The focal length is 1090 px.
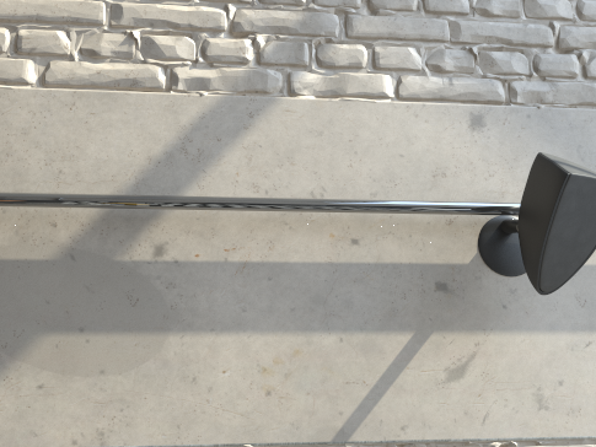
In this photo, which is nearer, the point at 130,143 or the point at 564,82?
the point at 130,143

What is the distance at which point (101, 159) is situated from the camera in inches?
93.9

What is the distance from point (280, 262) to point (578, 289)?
683mm

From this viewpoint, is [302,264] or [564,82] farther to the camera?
[564,82]

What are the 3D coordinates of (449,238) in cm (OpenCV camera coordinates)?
(34, 3, 245)

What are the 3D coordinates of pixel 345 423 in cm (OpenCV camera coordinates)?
(10, 42, 230)

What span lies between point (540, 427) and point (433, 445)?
0.24m

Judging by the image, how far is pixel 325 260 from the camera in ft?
7.85

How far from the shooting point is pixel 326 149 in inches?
97.3

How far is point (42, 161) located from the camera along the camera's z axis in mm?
2365

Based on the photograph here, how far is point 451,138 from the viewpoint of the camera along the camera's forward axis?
2.53 metres

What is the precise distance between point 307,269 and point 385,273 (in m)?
0.17

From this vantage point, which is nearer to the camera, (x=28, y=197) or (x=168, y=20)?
(x=28, y=197)

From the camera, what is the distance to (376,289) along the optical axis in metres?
2.39

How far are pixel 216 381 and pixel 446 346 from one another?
1.66 feet

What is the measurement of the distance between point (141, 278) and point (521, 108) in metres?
0.98

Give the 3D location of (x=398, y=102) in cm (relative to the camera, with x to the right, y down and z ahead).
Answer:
(24, -28, 253)

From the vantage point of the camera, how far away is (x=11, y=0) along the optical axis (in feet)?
8.07

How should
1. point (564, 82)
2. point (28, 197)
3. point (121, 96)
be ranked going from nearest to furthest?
point (28, 197) < point (121, 96) < point (564, 82)

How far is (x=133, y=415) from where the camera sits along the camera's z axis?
88.2 inches

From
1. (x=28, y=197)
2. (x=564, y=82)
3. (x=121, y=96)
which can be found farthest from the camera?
(x=564, y=82)

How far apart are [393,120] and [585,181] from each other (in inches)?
20.2

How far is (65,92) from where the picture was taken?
2.42 m
